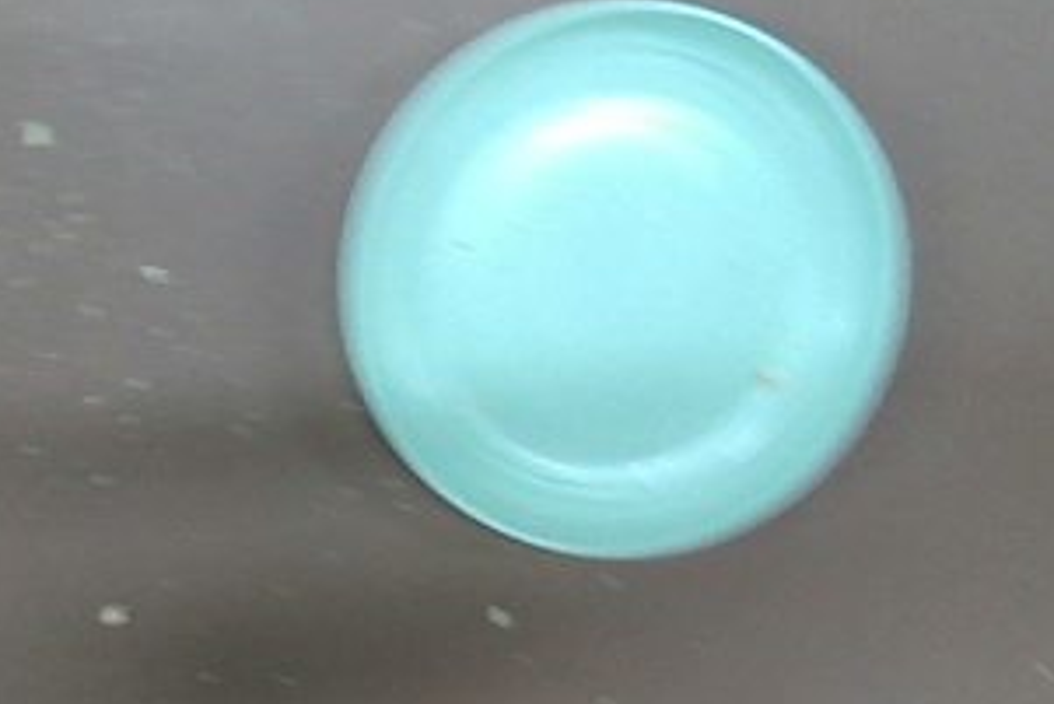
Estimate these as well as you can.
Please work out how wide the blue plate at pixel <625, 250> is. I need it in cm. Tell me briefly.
About 20.2 cm across.
